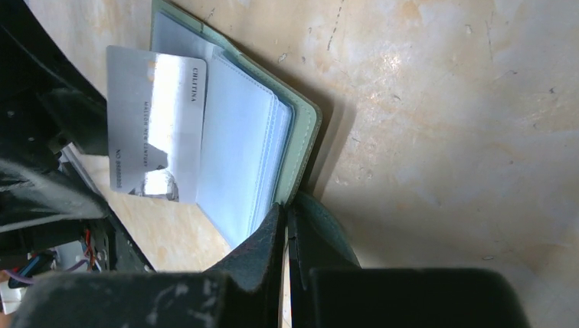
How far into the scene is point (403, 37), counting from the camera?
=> 4.1 inches
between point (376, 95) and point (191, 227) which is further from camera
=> point (191, 227)
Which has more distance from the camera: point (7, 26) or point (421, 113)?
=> point (7, 26)
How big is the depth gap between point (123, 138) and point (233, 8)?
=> 1.0 inches
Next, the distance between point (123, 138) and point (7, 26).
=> 3.3 inches
